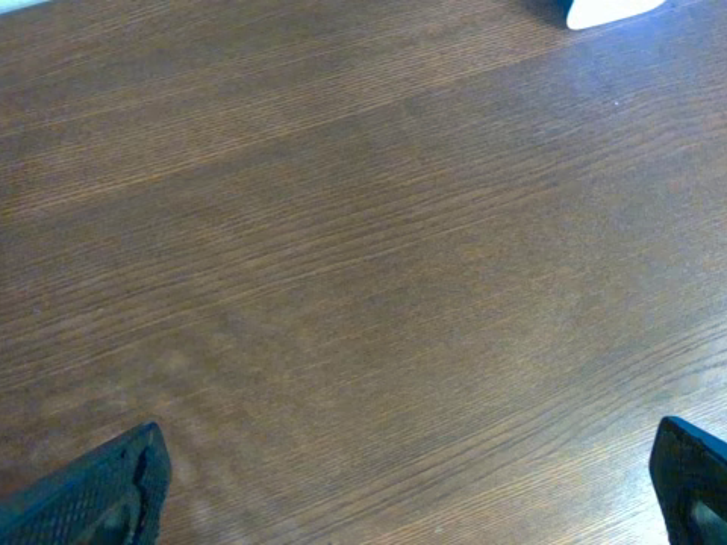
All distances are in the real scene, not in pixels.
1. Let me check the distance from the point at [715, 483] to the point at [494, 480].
Approx. 11.3 inches.
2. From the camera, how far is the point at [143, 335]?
Approx. 13.9 inches.
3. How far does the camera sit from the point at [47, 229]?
Approx. 14.3 inches.
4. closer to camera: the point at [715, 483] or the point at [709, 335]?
The point at [715, 483].
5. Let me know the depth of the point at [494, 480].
Approx. 13.1 inches.
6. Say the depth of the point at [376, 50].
Approx. 14.5 inches.
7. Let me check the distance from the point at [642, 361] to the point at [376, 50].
Approx. 11.9 inches.
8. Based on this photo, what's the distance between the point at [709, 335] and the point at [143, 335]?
Approx. 15.9 inches.
